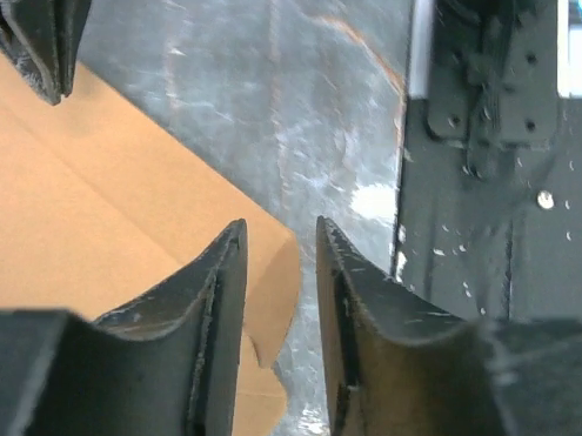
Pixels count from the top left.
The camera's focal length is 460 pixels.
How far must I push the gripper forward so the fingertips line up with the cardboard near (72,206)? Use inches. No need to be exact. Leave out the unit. 4
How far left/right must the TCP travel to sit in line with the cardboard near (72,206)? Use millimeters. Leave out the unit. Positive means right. -137
